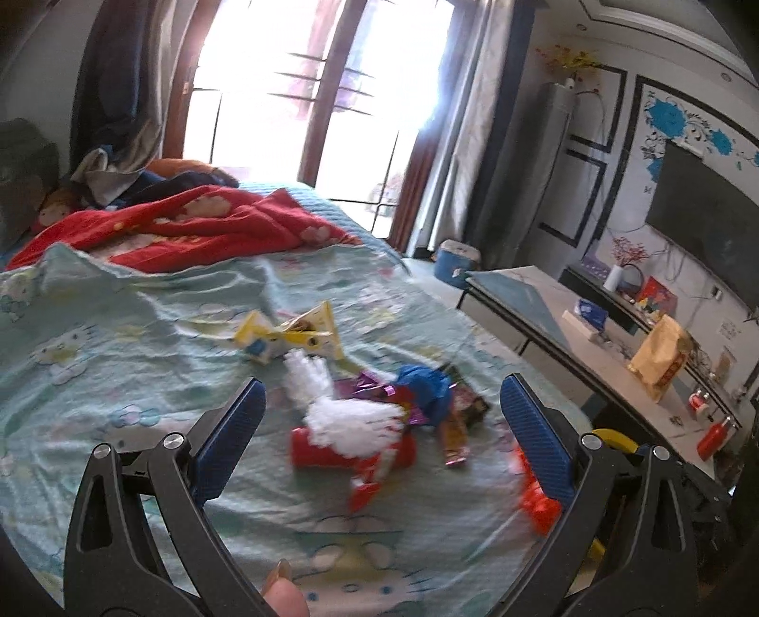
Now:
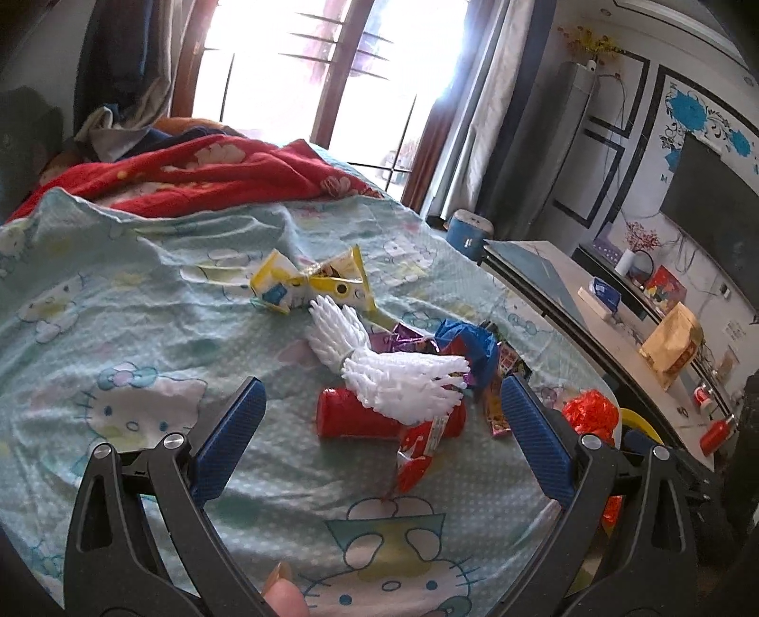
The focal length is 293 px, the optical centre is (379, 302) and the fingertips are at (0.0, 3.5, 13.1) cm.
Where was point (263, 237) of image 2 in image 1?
[247, 292]
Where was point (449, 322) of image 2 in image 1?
[408, 367]
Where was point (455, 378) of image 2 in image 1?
[392, 421]
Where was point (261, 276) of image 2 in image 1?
[244, 332]
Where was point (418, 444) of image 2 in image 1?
[370, 472]
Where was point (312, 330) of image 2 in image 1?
[287, 378]
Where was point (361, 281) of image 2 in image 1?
[330, 333]
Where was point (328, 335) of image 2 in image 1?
[299, 383]
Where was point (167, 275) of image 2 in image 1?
[164, 329]
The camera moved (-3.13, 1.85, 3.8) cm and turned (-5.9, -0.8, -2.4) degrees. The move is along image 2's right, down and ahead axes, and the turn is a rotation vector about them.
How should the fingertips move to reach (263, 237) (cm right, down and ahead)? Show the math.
In image 1: (247, 292)
Lens distortion: too large to triangulate
Depth ≈ 31.9 cm
Right of the camera ≈ -13.6 cm
Down from the camera ≈ -7.7 cm
Offset = (right, down, depth) − fingertips = (-13.6, -7.7, 31.9) − (0.0, 3.5, 13.1) = (-13.6, -11.2, 18.8) cm
Would closing now pinch that exact spot? no
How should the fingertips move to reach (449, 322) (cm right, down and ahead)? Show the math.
In image 1: (408, 367)
Lens distortion: small
Without the rotation = (408, 367) rotated by (5.9, 0.8, 2.4) degrees = (410, 337)
Disparity in x = 410 − 449 = -39 px
Pixels from centre = 410 − 379 = 31 px
Depth = (focal length × move right − pixels from centre × move ahead) / disparity = (293 × (-3.13) − 31 × 3.8) / (-39) = (-917.09 − 117.8) / (-39) = -1034.89 / (-39) = 26.5 cm
Right of the camera = (x − centre x) × depth / focal length = (449 − 379) × 26.5 / 293 = 6.3 cm
Down from the camera = (y − centre y) × depth / focal length = (322 − 302) × 26.5 / 293 = 1.8 cm
Offset = (right, down, depth) − fingertips = (6.3, 1.8, 26.5) − (0.0, 3.5, 13.1) = (6.3, -1.7, 13.4) cm
Would closing now pinch that exact spot? no
